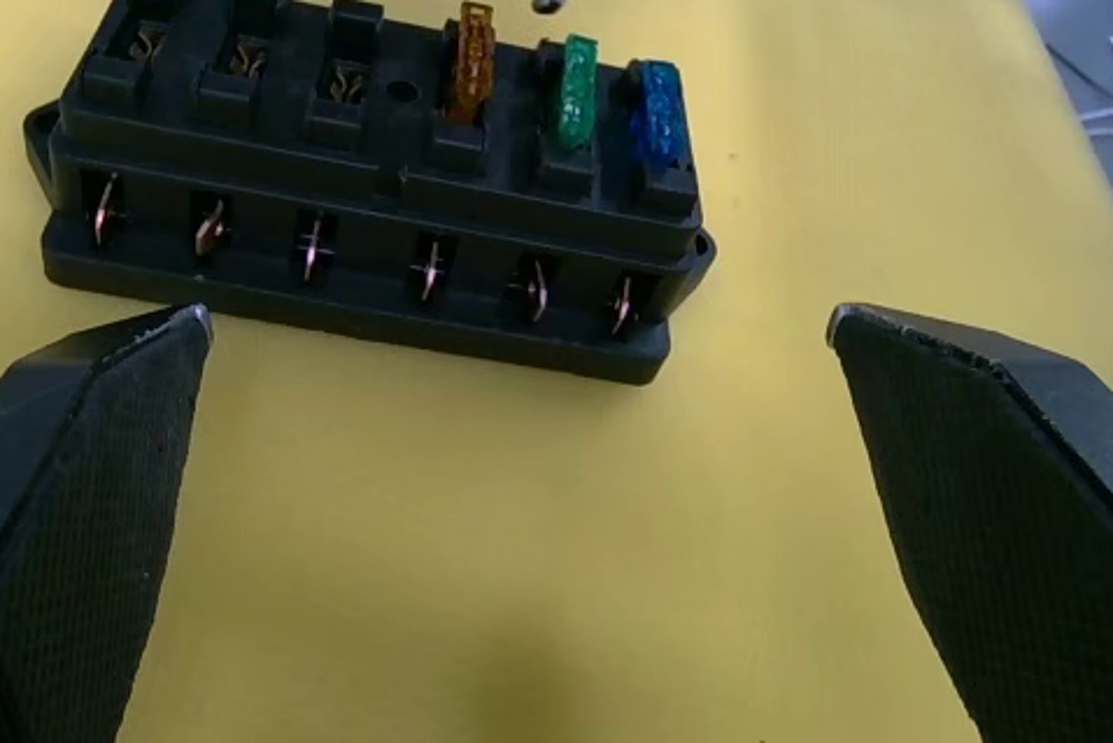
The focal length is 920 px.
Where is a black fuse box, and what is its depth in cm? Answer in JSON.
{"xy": [252, 150], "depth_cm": 12.5}
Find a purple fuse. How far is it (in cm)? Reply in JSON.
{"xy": [660, 103], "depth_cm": 14.0}
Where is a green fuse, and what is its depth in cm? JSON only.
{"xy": [578, 85], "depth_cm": 13.7}
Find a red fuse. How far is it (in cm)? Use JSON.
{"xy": [473, 33], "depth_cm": 13.7}
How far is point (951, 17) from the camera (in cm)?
24.6
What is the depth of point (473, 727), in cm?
10.7
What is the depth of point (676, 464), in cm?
13.7
